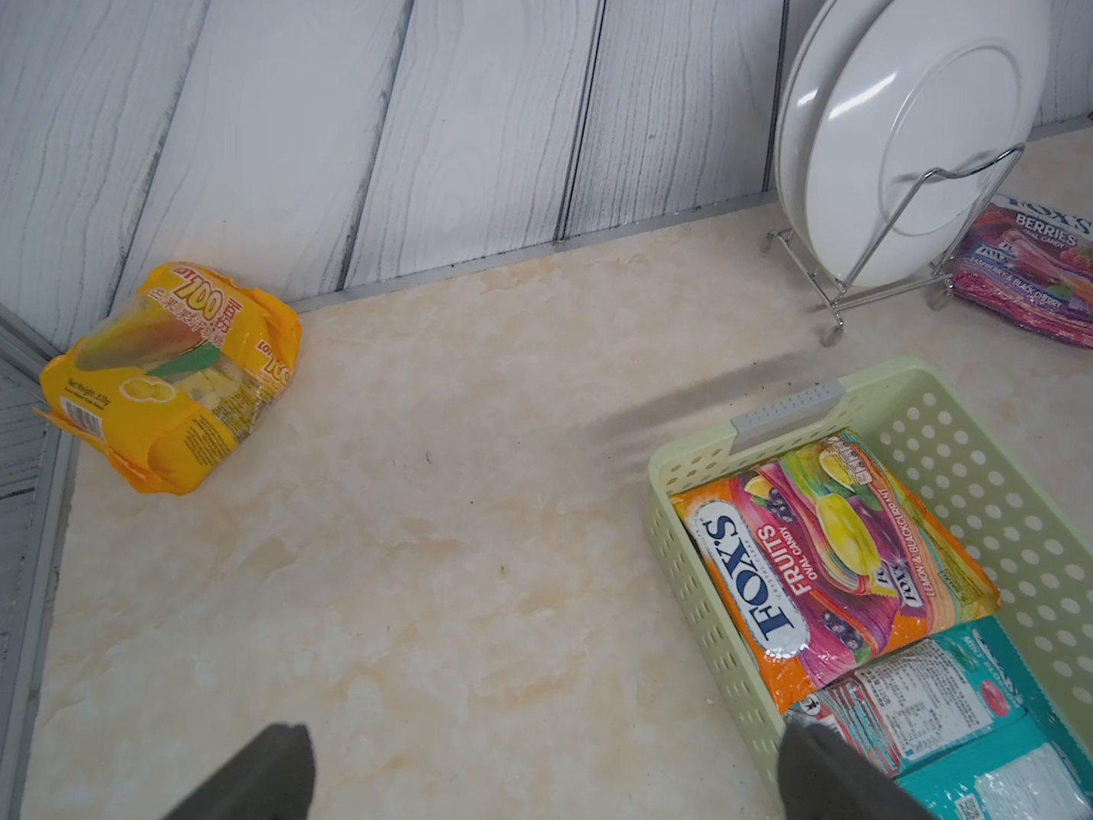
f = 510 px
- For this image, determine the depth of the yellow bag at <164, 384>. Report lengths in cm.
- 38.2 cm
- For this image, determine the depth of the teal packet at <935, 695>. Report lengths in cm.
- 29.3 cm
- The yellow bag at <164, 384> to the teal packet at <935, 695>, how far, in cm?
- 54.4 cm
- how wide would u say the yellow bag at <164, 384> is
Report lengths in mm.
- 136 mm
